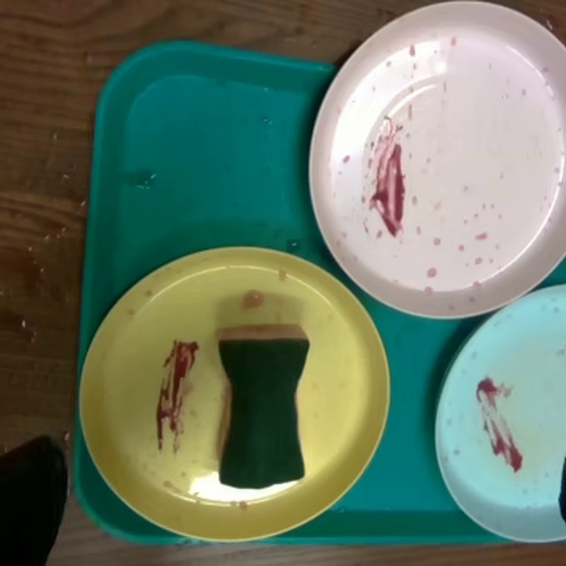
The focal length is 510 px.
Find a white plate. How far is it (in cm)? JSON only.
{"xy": [458, 120], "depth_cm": 31.5}
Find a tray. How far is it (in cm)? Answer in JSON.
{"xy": [206, 112], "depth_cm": 30.2}
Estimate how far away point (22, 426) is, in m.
0.310
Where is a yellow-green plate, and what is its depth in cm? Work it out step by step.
Pixel: (192, 299)
Opposite edges: (80, 394), (389, 394)
Apparent size = 389 - 80 = 309 px
Real size ≈ 18.7 cm
Depth = focal length × real size / apparent size = 510 × 18.7 / 309 = 30.9 cm
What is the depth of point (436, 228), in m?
0.330
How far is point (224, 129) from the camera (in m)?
0.305
